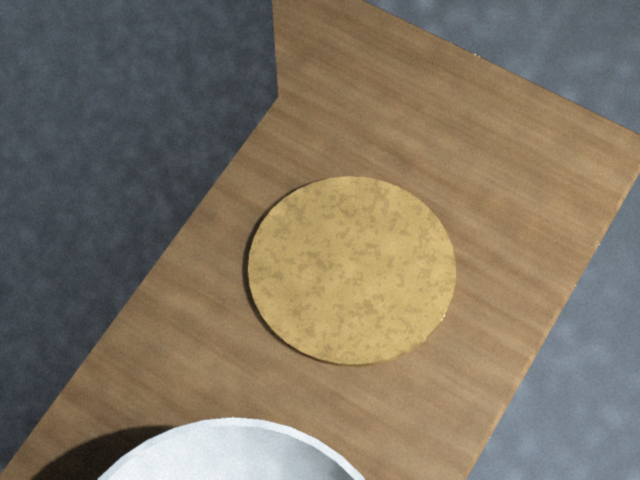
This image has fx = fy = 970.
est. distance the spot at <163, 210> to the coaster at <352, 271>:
9.2 cm
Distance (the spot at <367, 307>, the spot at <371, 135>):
9.8 cm
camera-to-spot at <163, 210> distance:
44.1 cm
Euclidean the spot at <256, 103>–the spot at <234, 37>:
6.4 cm
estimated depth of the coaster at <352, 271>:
45.6 cm
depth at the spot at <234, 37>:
42.3 cm
